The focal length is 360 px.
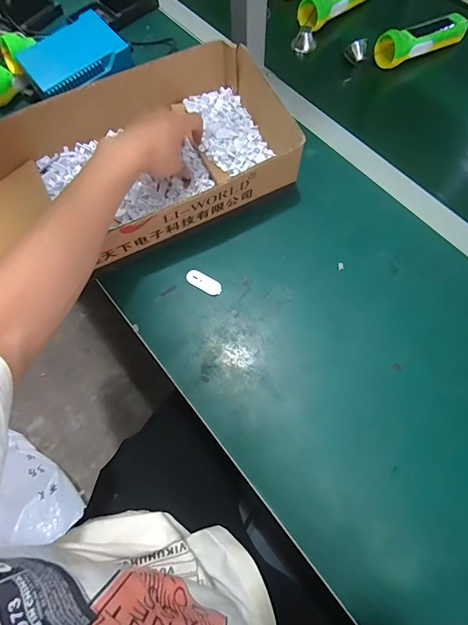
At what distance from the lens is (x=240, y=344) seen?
44.5cm

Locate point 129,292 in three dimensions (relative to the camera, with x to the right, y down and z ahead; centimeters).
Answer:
(-13.6, -2.5, 47.2)

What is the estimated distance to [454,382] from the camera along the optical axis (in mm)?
423

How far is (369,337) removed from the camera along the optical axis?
444mm

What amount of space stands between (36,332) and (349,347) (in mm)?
336

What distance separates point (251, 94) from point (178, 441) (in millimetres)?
546

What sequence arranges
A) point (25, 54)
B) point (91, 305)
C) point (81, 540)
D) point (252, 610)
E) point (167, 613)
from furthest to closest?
point (91, 305)
point (25, 54)
point (252, 610)
point (81, 540)
point (167, 613)

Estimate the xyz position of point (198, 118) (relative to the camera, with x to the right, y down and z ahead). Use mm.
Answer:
(-48, -258, 486)

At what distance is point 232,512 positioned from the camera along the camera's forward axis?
557 mm

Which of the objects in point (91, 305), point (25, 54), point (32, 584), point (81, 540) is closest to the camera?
point (32, 584)

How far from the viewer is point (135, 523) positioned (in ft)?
1.29

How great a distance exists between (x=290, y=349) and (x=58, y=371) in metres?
0.99

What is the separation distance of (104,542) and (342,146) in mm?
602

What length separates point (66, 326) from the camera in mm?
1228

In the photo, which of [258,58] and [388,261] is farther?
[258,58]

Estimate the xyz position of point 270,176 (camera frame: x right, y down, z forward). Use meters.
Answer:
(0.046, -0.173, 0.463)

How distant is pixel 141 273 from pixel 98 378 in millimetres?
783

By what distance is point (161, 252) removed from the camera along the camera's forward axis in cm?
49.2

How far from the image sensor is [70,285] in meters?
0.34

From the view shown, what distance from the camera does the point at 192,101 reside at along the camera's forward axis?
1.775 ft

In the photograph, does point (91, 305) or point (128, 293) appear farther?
point (91, 305)

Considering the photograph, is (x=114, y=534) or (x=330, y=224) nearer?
(x=114, y=534)

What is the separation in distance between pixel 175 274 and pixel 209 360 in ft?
0.41
